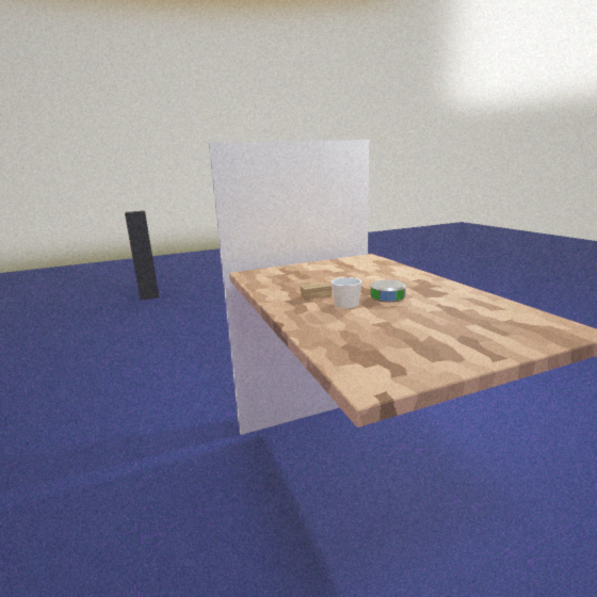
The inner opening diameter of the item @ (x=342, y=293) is 65 mm.
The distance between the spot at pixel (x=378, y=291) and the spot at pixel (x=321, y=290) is 144 mm.
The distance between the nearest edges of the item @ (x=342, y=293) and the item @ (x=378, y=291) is 38 mm.
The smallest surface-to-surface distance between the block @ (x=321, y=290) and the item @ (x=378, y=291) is 97 mm.
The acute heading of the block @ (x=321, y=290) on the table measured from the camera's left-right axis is 15°.
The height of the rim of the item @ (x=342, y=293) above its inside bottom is 54 mm.
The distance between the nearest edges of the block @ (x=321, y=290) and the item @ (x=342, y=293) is 36 mm.
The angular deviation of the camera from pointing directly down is 72°.
